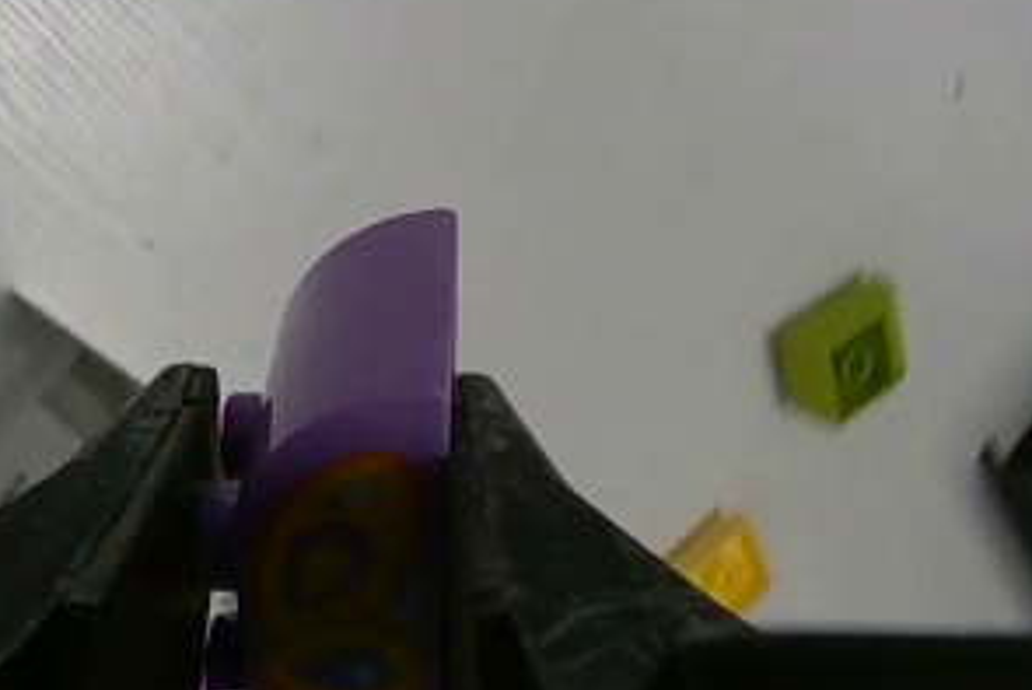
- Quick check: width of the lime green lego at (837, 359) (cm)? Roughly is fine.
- 5 centimetres
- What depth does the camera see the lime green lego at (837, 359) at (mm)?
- 455 millimetres
